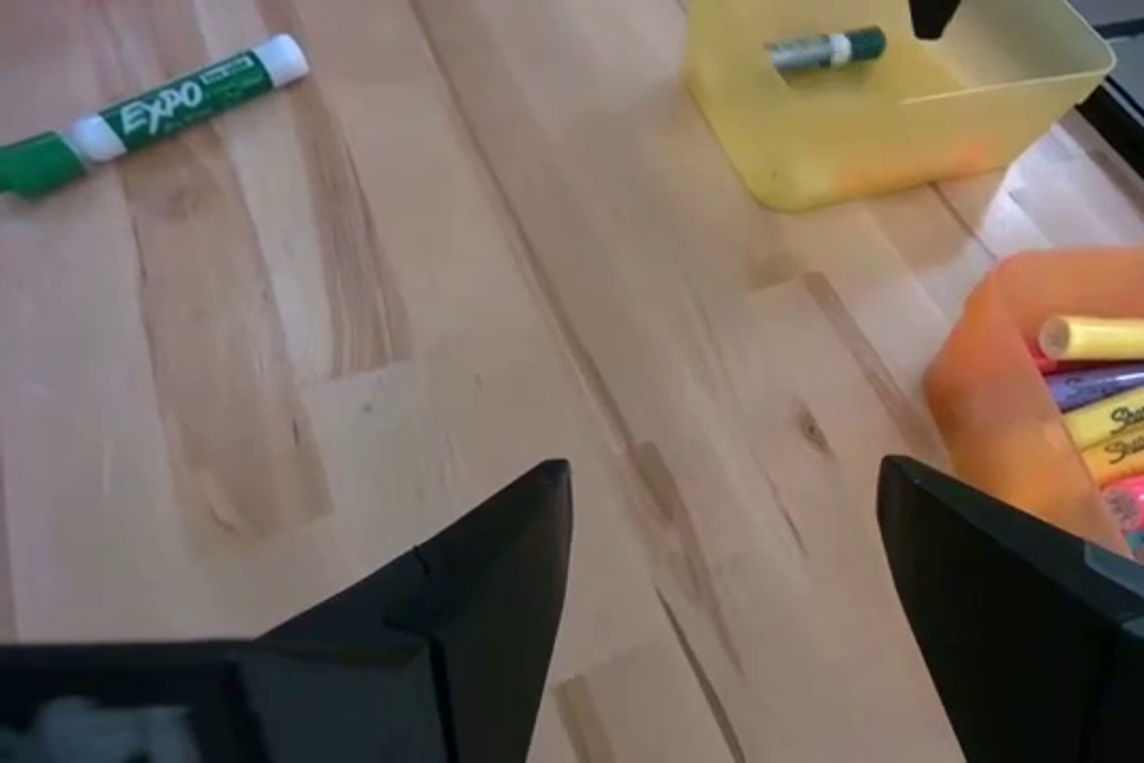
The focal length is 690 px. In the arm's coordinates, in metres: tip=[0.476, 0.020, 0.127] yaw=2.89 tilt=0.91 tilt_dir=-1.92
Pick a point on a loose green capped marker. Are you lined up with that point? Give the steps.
Loose green capped marker: pixel (147, 104)
Where the gripper would land if it went straight down: (659, 644)
Error right in the image ~ -0.212 m
Error up in the image ~ 0.193 m
Image right, in the arm's axes = (cos(yaw), sin(yaw)) = (cos(2.89), sin(2.89)) = (-0.969, 0.249)
Image up, in the arm's axes = (-sin(yaw), cos(yaw)) = (-0.249, -0.969)
Move = error right * image right + error up * image up = -0.212 * (-0.969, 0.249) + 0.193 * (-0.249, -0.969) = (0.157, -0.240) m
New position = tip + move = (0.476, 0.020) + (0.157, -0.240) = (0.633, -0.220) m
Distance to move = sqrt(0.157**2 + (-0.240)**2) = 0.287 m
Lined up (within 0.02 m)? 0.287 >= 0.02, so no
